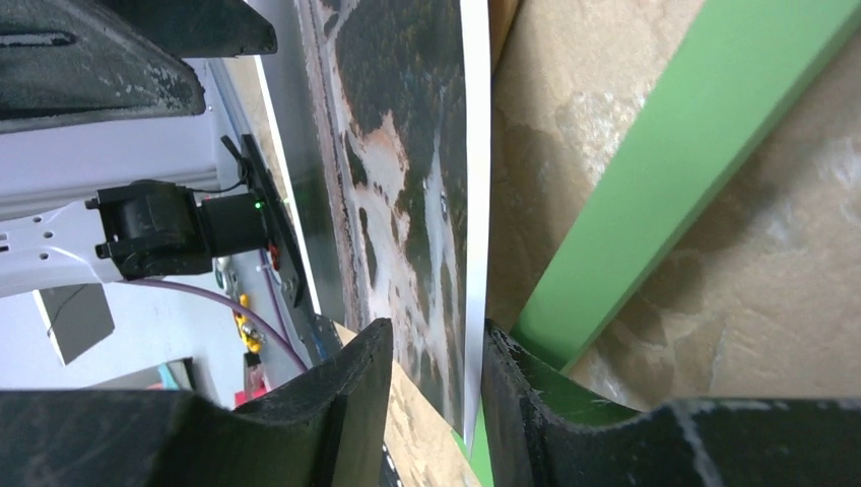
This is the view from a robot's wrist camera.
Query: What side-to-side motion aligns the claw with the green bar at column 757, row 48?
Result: 5.4 centimetres right
